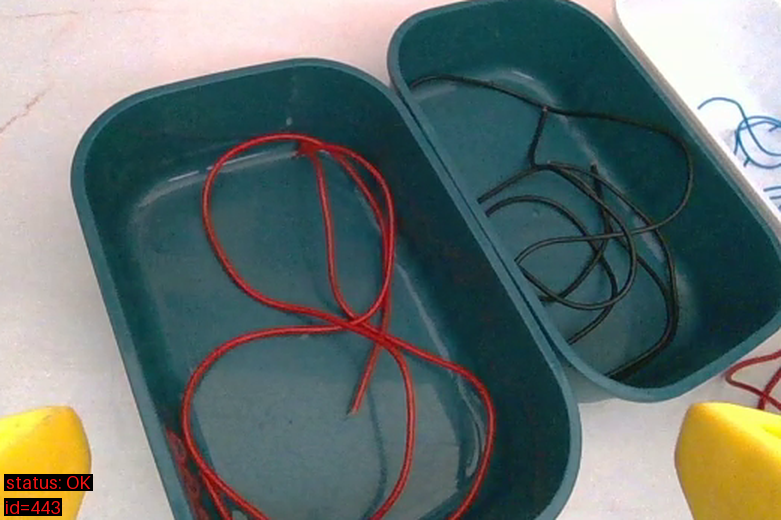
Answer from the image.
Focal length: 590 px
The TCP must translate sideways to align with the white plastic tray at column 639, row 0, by 194 millimeters to the right.
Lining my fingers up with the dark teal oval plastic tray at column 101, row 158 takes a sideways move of 126 millimeters to the left.
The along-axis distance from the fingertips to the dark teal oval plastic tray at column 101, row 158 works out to 183 millimeters.
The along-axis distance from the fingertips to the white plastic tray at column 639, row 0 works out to 391 millimeters.
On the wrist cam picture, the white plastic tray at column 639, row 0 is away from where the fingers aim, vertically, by 28 millimeters up.
